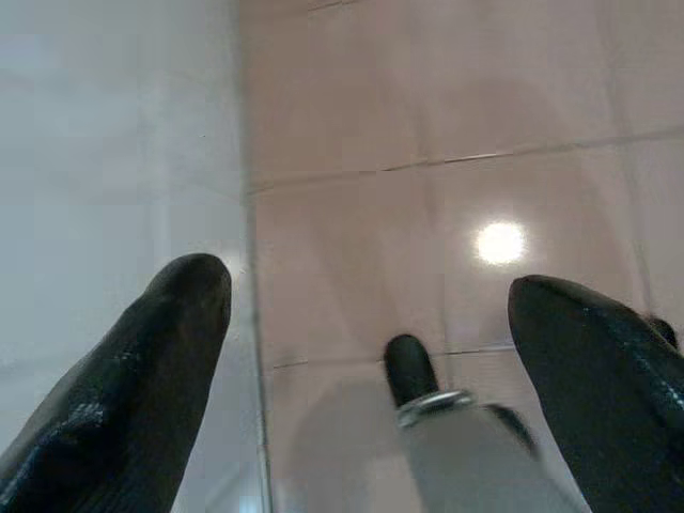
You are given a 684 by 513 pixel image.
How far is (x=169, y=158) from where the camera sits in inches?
17.89

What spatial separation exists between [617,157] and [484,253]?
0.234m

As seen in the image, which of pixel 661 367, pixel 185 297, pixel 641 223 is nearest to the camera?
pixel 661 367

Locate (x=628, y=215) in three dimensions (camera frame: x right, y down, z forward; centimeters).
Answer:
(40.6, -5.8, 62.4)

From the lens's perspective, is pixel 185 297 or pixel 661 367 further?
pixel 185 297

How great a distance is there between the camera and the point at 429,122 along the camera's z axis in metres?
0.681

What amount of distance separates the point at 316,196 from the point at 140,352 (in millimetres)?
639

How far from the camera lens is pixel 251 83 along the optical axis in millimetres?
742

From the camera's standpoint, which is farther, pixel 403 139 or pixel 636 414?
pixel 403 139

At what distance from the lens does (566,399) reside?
8.1 centimetres

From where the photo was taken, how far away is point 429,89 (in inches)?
27.08

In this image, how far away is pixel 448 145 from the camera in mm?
672

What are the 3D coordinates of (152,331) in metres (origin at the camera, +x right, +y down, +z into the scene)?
(-0.029, 0.012, 0.067)

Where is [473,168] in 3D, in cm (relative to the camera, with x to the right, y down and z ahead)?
(19.5, -13.2, 66.3)

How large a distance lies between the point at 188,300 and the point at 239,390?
1.865 feet

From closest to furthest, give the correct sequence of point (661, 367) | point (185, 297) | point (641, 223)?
point (661, 367), point (185, 297), point (641, 223)

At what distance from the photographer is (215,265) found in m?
0.103

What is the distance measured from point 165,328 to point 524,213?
652 mm

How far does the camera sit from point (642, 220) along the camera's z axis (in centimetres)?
62.1

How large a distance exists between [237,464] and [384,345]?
25.7 cm

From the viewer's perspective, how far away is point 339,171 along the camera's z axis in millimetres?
692

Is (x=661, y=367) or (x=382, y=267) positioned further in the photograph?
(x=382, y=267)

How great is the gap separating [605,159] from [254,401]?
625 millimetres
